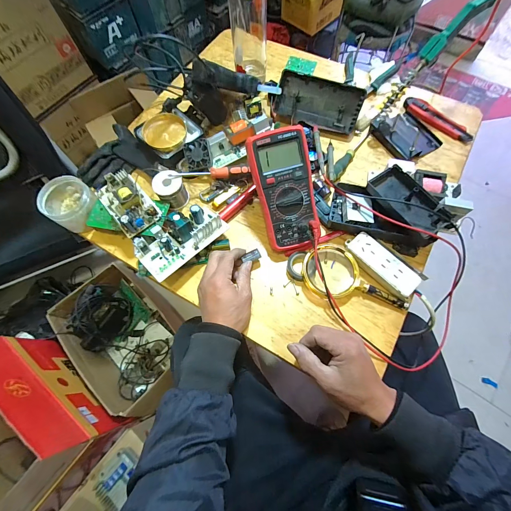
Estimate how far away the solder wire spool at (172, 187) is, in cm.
49.2
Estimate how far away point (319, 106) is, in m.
0.530
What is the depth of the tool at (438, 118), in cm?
55.0
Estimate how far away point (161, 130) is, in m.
0.515
